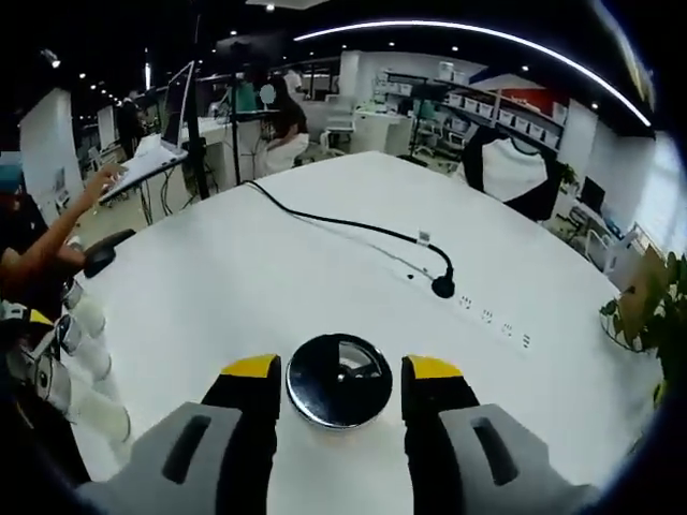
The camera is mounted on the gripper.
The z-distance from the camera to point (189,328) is 22.9 centimetres.
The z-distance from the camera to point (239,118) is 138.6 centimetres.
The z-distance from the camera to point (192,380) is 18.1 centimetres.
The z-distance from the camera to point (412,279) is 32.9 centimetres.
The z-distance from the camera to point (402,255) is 37.1 centimetres.
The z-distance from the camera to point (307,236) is 39.2 centimetres.
